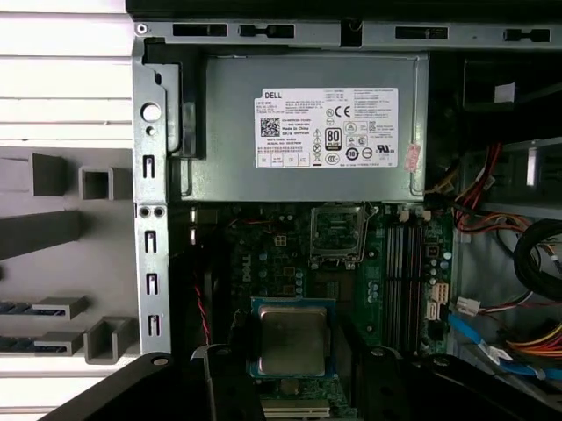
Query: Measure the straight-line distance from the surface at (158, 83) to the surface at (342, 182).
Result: roughly 10.8 cm
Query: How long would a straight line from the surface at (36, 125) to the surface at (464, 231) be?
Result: roughly 42.7 cm
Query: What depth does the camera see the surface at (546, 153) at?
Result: roughly 33.7 cm
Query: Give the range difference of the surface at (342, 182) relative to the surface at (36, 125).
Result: roughly -14.7 cm
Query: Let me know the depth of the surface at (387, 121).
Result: roughly 18.9 cm
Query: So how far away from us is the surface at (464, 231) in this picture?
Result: roughly 32.5 cm
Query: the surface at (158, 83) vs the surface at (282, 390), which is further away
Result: the surface at (282, 390)
